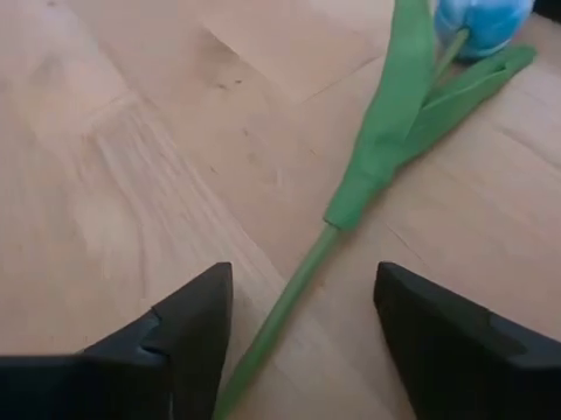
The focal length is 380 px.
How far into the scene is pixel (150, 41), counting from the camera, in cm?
18.3
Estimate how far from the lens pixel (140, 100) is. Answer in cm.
16.2
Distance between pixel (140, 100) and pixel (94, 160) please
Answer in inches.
1.3
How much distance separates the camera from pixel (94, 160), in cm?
14.6
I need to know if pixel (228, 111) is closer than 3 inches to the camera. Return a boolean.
false
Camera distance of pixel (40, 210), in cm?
13.6
